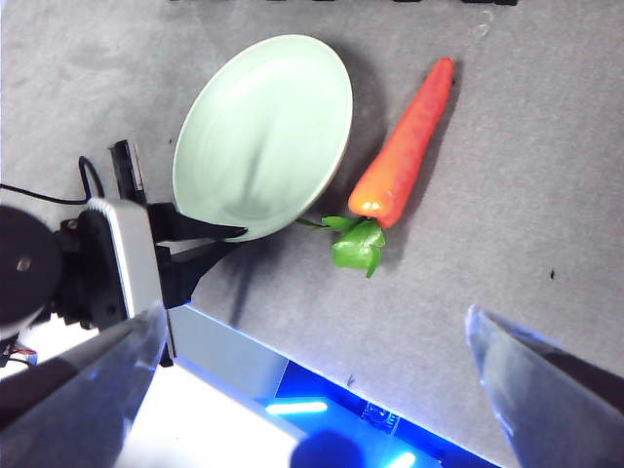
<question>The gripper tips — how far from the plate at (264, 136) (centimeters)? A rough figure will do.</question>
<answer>32</answer>
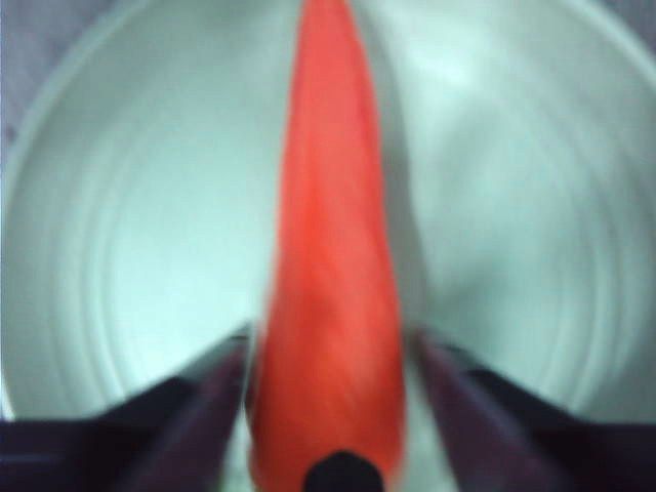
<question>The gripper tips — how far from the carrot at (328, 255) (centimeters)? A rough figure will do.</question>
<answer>3</answer>
